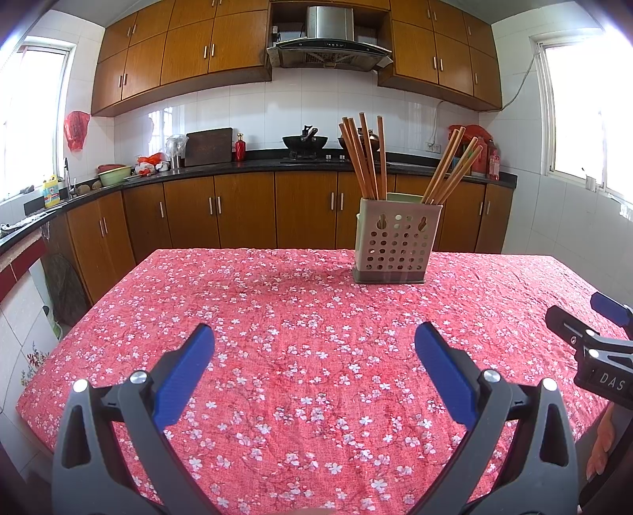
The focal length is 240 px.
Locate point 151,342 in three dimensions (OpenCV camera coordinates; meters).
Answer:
(-0.211, 0.109, 0.248)

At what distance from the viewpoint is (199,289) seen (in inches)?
14.69

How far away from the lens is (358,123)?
181.1 cm

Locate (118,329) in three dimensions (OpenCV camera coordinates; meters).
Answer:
(-0.285, 0.103, 0.255)

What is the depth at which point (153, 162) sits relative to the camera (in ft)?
5.438

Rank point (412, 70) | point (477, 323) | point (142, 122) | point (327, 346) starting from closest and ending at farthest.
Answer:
point (327, 346) → point (477, 323) → point (412, 70) → point (142, 122)

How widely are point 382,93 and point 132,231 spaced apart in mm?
2309

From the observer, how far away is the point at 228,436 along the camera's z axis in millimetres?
158

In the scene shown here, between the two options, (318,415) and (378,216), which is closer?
(318,415)

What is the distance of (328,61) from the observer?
1405mm

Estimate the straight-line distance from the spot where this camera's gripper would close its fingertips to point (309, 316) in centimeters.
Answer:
19.8

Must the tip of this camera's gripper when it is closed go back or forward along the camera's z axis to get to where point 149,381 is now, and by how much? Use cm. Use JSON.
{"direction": "back", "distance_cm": 7.0}

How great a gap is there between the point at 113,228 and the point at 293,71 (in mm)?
1836

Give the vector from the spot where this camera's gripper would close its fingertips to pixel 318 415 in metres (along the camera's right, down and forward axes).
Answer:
(0.003, 0.107, 0.056)

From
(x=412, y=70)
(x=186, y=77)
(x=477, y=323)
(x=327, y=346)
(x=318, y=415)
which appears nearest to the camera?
(x=318, y=415)

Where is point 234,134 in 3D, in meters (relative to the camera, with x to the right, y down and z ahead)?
(-0.676, -1.029, 1.761)

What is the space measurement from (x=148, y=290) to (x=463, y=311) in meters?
0.532

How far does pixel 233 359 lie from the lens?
245 mm

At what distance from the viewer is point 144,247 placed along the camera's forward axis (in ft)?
4.899

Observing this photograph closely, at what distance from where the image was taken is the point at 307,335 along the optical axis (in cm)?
29.0

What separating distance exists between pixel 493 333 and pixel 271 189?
1.369 metres

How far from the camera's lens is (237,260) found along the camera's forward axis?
0.477m

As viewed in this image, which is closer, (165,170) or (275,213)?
(275,213)

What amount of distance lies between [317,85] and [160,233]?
168.1 cm

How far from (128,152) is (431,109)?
9.513ft

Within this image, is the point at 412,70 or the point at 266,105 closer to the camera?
the point at 412,70

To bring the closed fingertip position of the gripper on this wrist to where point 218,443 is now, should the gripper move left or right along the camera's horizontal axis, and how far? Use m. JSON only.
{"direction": "left", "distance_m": 0.082}
